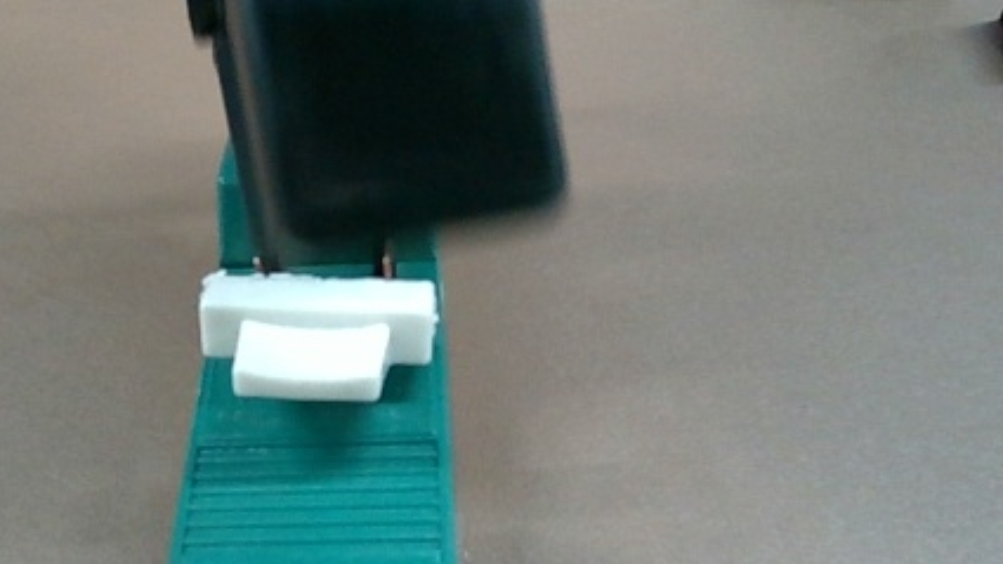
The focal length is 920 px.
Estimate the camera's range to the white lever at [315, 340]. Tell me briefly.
Somewhere near 14.4 cm.
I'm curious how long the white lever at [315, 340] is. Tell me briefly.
I'd say 3.7 cm.
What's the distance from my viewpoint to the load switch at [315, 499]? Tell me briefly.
Close to 13.9 cm.
